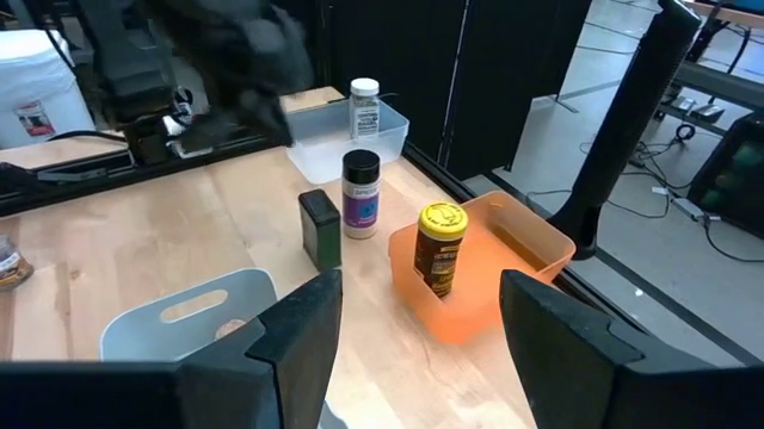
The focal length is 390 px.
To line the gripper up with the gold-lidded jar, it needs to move 4.6 cm right.
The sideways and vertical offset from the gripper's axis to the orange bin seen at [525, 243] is 16.7 cm right and 14.7 cm down.
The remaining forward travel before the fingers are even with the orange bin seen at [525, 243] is 34.6 cm.
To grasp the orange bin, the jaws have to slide right.
